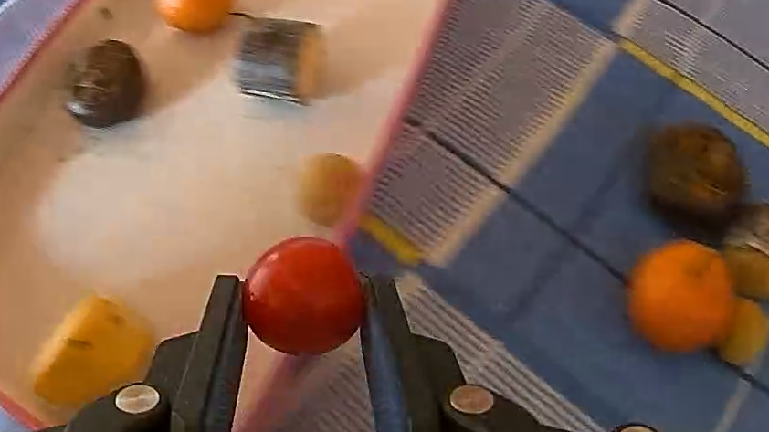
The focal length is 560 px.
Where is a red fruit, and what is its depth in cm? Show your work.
Location: (301, 293)
Opposite edges: (243, 295), (363, 295)
Size in pixels = 363 - 243 = 120 px
Actual size ≈ 2.5 cm
Distance = focal length · actual size / size in pixels = 560 · 2.5 / 120 = 11.7 cm
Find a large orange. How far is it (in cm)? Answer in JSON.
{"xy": [681, 301], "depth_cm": 14.8}
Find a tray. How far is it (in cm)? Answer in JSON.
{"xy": [47, 211], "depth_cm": 24.1}
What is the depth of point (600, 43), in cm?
24.8
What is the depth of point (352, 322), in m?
0.114
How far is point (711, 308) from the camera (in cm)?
14.3
